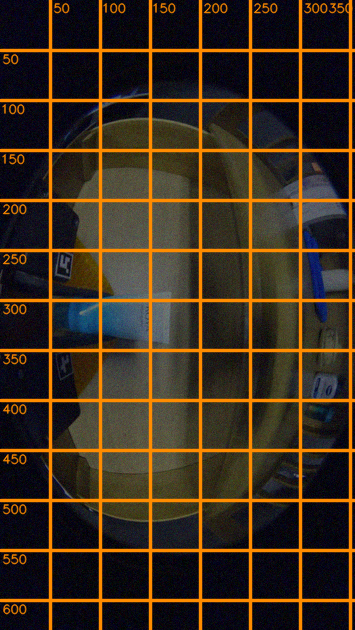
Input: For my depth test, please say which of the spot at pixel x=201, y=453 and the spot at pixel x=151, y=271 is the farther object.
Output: Farther: the spot at pixel x=201, y=453
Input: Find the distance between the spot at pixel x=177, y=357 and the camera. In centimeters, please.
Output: The camera is 17.2 centimeters from the spot at pixel x=177, y=357.
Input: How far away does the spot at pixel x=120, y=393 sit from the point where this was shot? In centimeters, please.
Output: The camera is 14.9 centimeters from the spot at pixel x=120, y=393.
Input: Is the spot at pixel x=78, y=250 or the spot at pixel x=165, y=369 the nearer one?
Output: The nearer one is the spot at pixel x=78, y=250.
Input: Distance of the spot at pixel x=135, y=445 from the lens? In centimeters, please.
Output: Close to 15.4 centimeters.
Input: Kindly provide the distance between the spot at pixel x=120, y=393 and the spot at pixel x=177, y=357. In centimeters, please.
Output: It's about 8.4 centimeters.
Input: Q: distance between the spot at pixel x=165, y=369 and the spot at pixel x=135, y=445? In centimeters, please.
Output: Approximately 12.4 centimeters.
